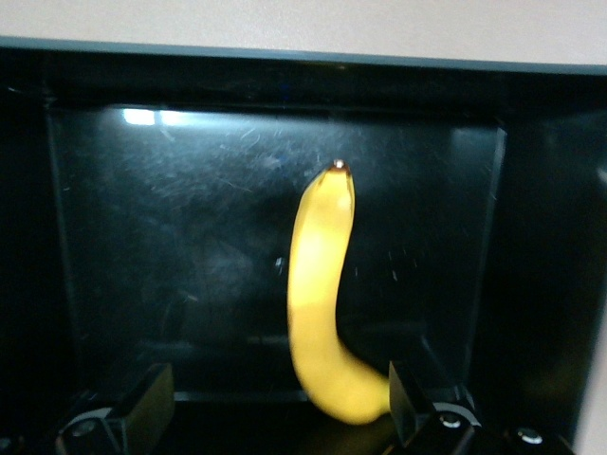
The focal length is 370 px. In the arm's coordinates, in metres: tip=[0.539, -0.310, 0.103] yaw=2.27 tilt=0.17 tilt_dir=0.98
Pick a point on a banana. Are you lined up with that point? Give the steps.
Banana: at (322, 285)
Spot straight below the gripper: (284, 302)
Error right in the image ≈ 0.024 m
Error up in the image ≈ 0.011 m
Image right, in the arm's axes = (cos(yaw), sin(yaw)) = (cos(2.27), sin(2.27)) = (-0.644, 0.765)
Image up, in the arm's axes = (-sin(yaw), cos(yaw)) = (-0.765, -0.644)
Move = error right * image right + error up * image up = 0.024 * (-0.644, 0.765) + 0.011 * (-0.765, -0.644) = (-0.024, 0.011) m
New position = tip + move = (0.539, -0.310) + (-0.024, 0.011) = (0.515, -0.299) m
Distance to move = sqrt((-0.024)^2 + 0.011^2) = 0.026 m
Lined up (within 0.02 m)? 0.026 >= 0.02, so no
